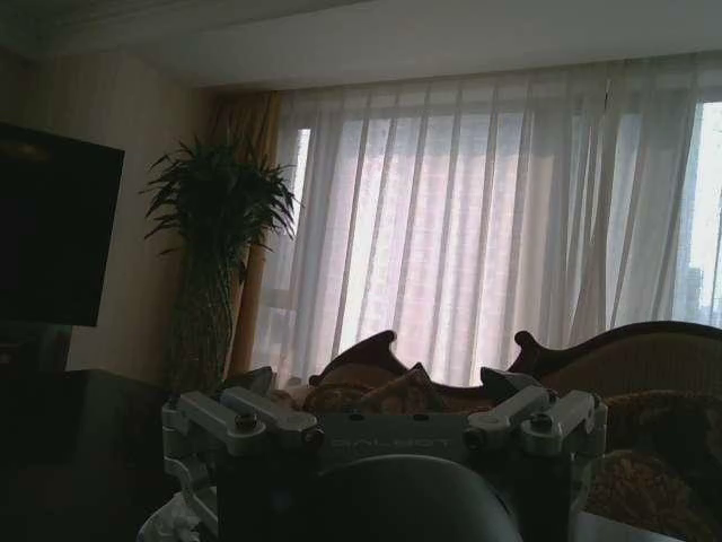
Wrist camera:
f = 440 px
Q1. How much distance separates the camera from the spot at 305,220, in m?
A1. 2.9

Q2. How far from the spot at 245,350 is the spot at 539,47, in m?
A2. 2.4

Q3. Which is the more faraway one, the spot at 245,350 or the spot at 582,159?
A3. spot at 245,350

Q4. What's the depth of the spot at 654,165 in this frame, in m?
A4. 2.2

